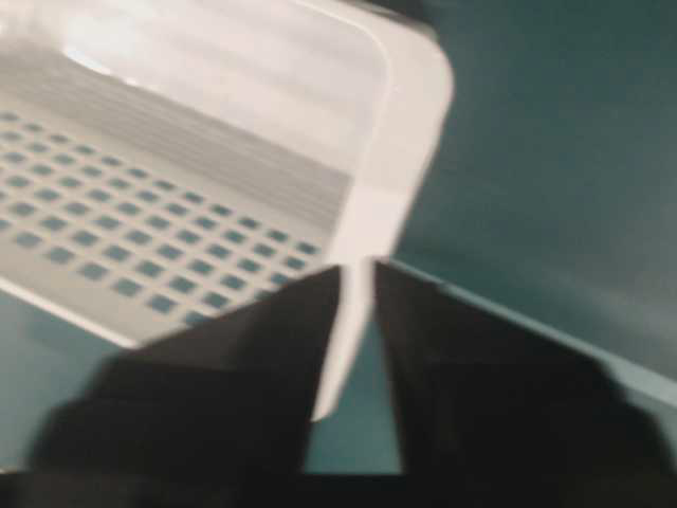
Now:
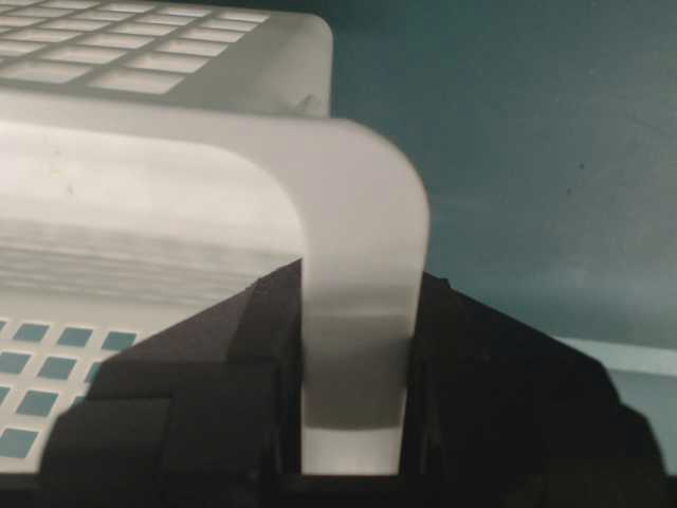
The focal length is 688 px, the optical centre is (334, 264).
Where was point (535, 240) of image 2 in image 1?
[526, 235]
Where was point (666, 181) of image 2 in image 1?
[638, 214]
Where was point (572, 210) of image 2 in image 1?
[560, 218]
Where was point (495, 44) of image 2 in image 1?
[529, 73]
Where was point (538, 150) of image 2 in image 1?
[544, 163]
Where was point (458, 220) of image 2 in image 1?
[471, 203]
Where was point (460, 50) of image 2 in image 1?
[502, 70]
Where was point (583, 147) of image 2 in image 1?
[578, 169]
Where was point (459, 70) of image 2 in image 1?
[498, 85]
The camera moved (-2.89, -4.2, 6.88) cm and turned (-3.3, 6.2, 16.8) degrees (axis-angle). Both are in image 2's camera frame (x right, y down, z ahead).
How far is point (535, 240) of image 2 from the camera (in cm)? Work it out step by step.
In image 1: (526, 235)
Lens distortion: small
With the camera's turn undone = (526, 235) rotated by (3.3, -6.2, -16.8) degrees = (428, 154)
Parallax in x = 428 - 535 = -107 px
Pixels from centre = 428 - 334 = 94 px
Depth = (focal length × move right - pixels from centre × move ahead) / parallax = (688 × (-2.89) - 94 × 6.88) / (-107) = (-1988.32 - 646.72) / (-107) = -2635.04 / (-107) = 24.6 cm
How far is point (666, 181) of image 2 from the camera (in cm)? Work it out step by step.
In image 1: (638, 214)
Lens distortion: small
With the camera's turn undone = (638, 214) rotated by (3.3, -6.2, -16.8) degrees = (524, 104)
Parallax in x = 524 - 666 = -142 px
Pixels from centre = 524 - 334 = 190 px
Depth = (focal length × move right - pixels from centre × move ahead) / parallax = (688 × (-2.89) - 190 × 6.88) / (-142) = (-1988.32 - 1307.2) / (-142) = -3295.52 / (-142) = 23.2 cm
